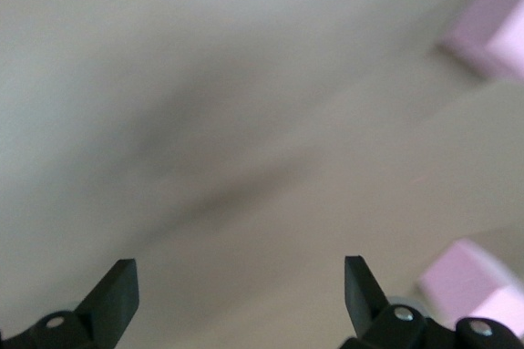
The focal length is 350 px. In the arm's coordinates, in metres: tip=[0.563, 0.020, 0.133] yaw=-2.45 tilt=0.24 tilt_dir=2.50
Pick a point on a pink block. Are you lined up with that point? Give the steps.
Pink block: at (467, 282)
Spot straight below the gripper: (240, 149)
Offset right in the image ≈ 0.200 m
Offset up in the image ≈ -0.124 m
Image right, in the arm's axes = (cos(yaw), sin(yaw)) = (cos(-2.45), sin(-2.45)) = (-0.770, -0.638)
Image up, in the arm's axes = (-sin(yaw), cos(yaw)) = (0.638, -0.770)
Move = offset right × image right + offset up × image up = 0.200 × (-0.770, -0.638) + (-0.124) × (0.638, -0.770) = (-0.233, -0.032) m
Target = tip + move = (0.563, 0.020) + (-0.233, -0.032) = (0.330, -0.012) m
Length of the move = √((-0.233)² + (-0.032)²) = 0.235 m
Lined up (within 0.02 m)? 0.235 ≥ 0.02, so no
